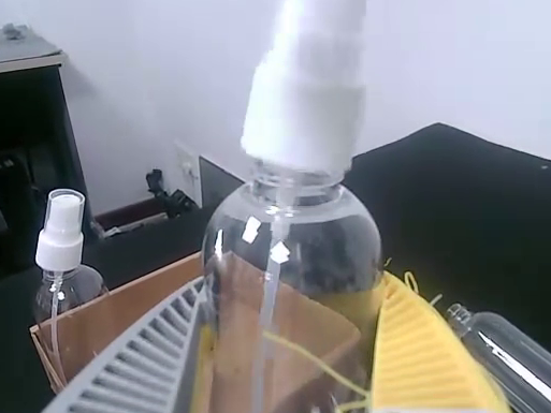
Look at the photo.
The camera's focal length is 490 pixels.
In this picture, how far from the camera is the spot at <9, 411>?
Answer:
33.7 centimeters
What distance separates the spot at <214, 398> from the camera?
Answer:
11.2 centimeters
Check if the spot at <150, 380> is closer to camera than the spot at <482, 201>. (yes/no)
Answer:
yes
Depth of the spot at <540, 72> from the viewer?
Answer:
57.7 centimeters
